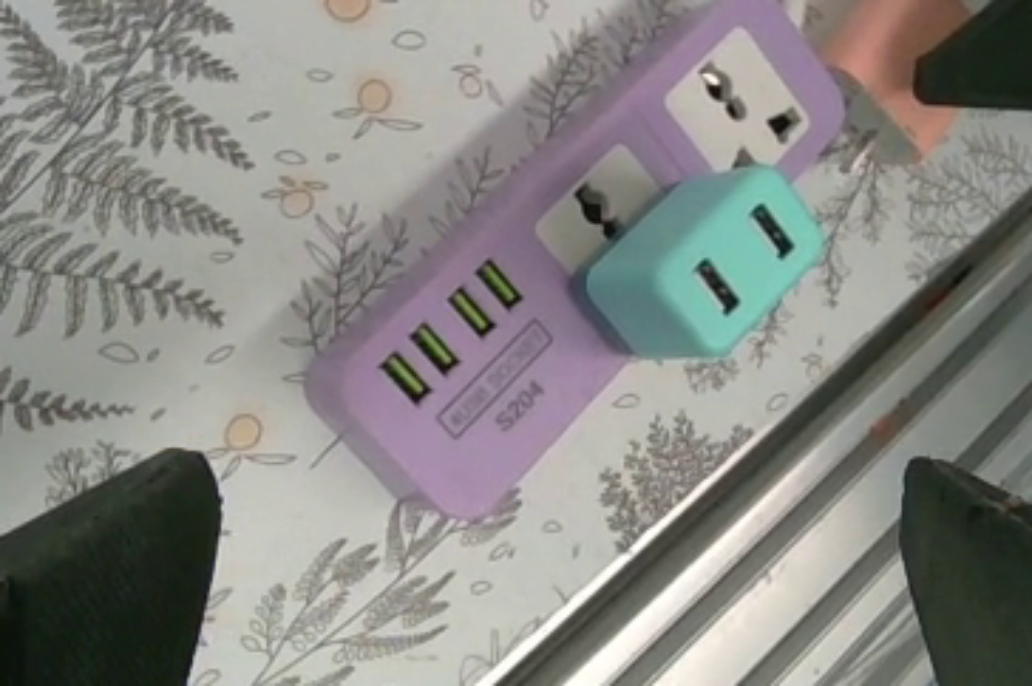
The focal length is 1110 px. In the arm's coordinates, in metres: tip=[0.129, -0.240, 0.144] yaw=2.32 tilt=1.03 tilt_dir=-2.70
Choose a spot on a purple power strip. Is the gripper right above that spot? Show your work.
Purple power strip: at (571, 225)
Spot straight below the gripper: (312, 456)
Error right in the picture: about 0.054 m
Error up in the picture: about 0.055 m
Picture right, in the arm's axes = (cos(yaw), sin(yaw)) = (cos(2.32), sin(2.32)) = (-0.681, 0.732)
Picture up, in the arm's axes = (-sin(yaw), cos(yaw)) = (-0.732, -0.681)
Move = error right * picture right + error up * picture up = 0.054 * (-0.681, 0.732) + 0.055 * (-0.732, -0.681) = (-0.077, 0.002) m
Target = tip + move = (0.129, -0.240) + (-0.077, 0.002) = (0.052, -0.238) m
Length of the move = sqrt((-0.077)^2 + 0.002^2) = 0.077 m
Lined up (within 0.02 m)? 0.077 >= 0.02, so no
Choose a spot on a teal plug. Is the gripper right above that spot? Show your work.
Teal plug: at (707, 259)
Spot straight below the gripper: (312, 456)
Error right in the picture: about 0.063 m
Error up in the picture: about 0.041 m
Picture right, in the arm's axes = (cos(yaw), sin(yaw)) = (cos(2.32), sin(2.32)) = (-0.681, 0.732)
Picture up, in the arm's axes = (-sin(yaw), cos(yaw)) = (-0.732, -0.681)
Move = error right * picture right + error up * picture up = 0.063 * (-0.681, 0.732) + 0.041 * (-0.732, -0.681) = (-0.073, 0.018) m
Target = tip + move = (0.129, -0.240) + (-0.073, 0.018) = (0.056, -0.222) m
Length of the move = sqrt((-0.073)^2 + 0.018^2) = 0.075 m
Lined up (within 0.02 m)? 0.075 >= 0.02, so no
